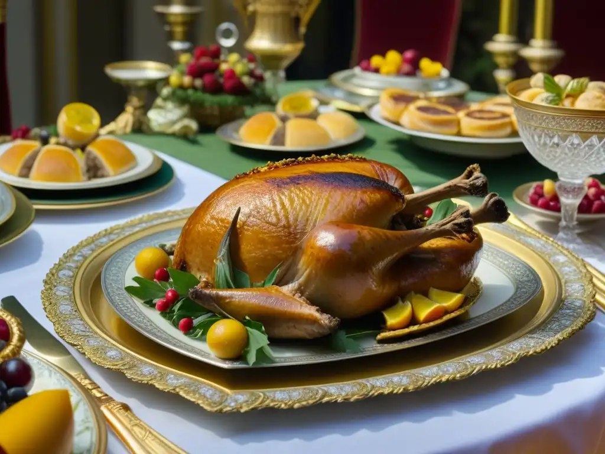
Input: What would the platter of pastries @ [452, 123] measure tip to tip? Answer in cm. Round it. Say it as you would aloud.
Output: Twenty-four centimetres
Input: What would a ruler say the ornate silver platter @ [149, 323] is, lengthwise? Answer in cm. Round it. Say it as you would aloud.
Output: Forty-six centimetres
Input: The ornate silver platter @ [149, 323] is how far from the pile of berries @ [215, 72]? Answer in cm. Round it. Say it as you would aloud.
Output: Eighty-nine centimetres
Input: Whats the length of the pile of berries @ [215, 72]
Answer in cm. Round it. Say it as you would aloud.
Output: Fifteen centimetres
